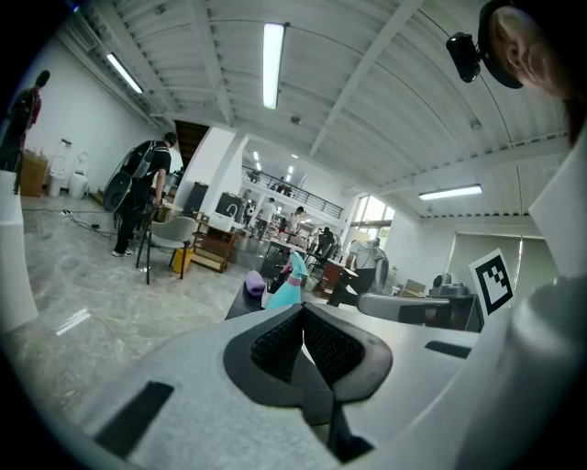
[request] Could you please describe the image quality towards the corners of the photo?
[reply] The corners are dark because of the wide-angle lens's heavy vignetting.
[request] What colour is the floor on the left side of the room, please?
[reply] Grey.
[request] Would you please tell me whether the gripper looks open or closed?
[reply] Closed or nearly closed, with its tips together.
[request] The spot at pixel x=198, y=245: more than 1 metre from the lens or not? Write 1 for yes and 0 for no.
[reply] 1
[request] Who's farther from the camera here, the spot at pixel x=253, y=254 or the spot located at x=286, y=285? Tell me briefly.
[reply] Farther: the spot at pixel x=253, y=254
